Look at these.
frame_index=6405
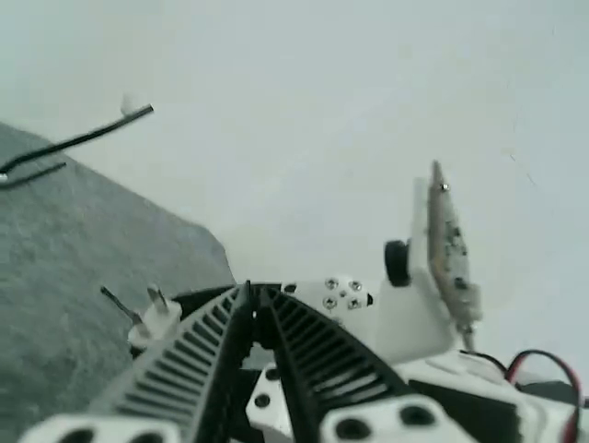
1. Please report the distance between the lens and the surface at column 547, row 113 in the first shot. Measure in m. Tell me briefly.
0.651 metres, roughly.
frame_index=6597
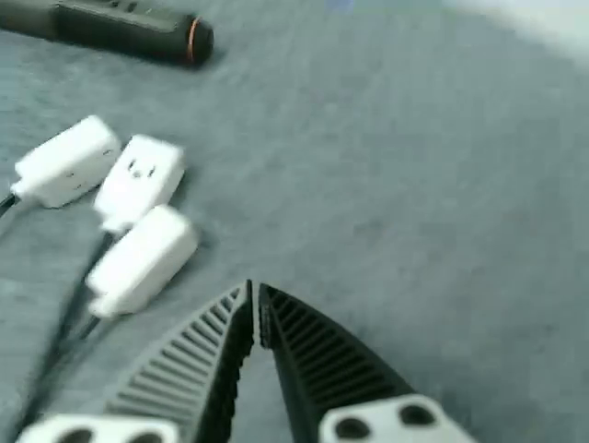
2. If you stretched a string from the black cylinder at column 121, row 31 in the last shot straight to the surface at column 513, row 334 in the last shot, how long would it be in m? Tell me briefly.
About 0.298 metres, straight-line.
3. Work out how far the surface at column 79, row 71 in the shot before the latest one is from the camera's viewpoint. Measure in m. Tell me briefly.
That's 0.461 metres.
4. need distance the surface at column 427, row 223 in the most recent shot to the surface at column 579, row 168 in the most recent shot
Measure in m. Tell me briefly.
Approximately 0.127 metres.
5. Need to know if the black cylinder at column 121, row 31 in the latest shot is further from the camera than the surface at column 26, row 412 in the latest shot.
yes
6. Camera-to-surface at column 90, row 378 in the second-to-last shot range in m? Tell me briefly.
I'd estimate 0.340 metres.
